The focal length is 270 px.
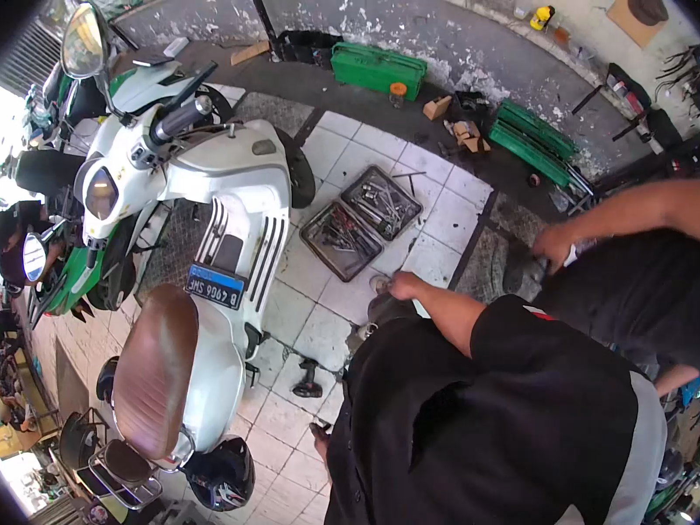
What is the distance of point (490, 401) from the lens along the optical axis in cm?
15.7

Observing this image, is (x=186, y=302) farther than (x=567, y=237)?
Yes

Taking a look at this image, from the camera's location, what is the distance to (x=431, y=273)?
133.7 cm

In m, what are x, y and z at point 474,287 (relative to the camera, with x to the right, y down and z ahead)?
(0.666, 0.130, 1.335)

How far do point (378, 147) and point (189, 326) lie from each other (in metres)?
1.288

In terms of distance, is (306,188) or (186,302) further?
(306,188)

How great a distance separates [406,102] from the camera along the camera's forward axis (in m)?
1.407

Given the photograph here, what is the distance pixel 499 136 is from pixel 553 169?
36.7 cm

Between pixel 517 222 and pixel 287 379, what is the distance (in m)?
1.580

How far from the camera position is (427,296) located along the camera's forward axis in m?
0.520

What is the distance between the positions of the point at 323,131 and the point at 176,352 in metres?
1.375

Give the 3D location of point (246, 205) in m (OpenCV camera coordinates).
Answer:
(-0.371, -0.207, 0.904)

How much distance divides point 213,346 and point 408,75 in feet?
5.445

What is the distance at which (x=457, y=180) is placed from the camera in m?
1.385

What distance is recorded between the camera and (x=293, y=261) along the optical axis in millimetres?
1397

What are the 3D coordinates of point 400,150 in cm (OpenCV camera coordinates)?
(27.8, -63.6, 141.4)

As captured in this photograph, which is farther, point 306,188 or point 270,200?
point 306,188

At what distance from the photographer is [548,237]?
48.4 cm

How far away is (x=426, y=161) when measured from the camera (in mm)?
1406

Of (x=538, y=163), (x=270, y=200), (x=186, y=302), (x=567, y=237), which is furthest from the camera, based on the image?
(x=538, y=163)

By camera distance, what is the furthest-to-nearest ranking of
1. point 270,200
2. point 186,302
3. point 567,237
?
point 270,200, point 186,302, point 567,237

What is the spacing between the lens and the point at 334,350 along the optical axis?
134.3 cm

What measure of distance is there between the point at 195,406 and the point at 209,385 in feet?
0.342
